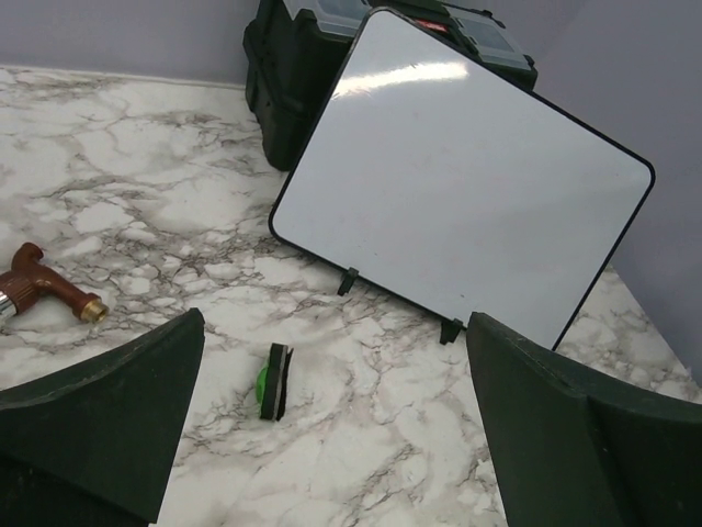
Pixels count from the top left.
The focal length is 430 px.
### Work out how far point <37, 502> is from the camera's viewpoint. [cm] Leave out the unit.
7.2

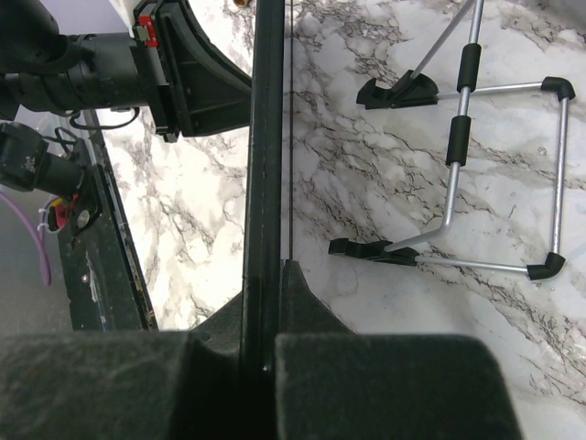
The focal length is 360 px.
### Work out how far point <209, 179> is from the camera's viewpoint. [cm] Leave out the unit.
45.5

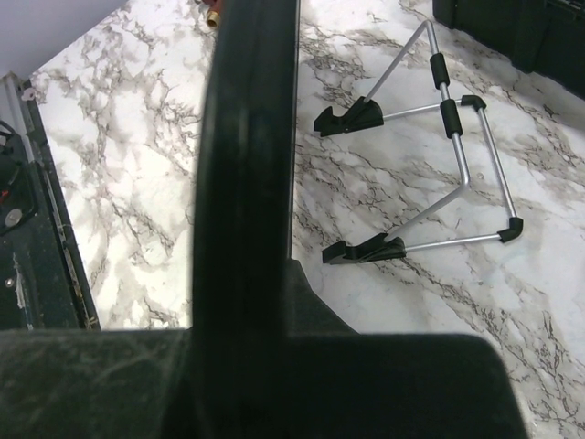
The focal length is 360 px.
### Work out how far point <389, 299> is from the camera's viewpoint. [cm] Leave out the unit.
31.6

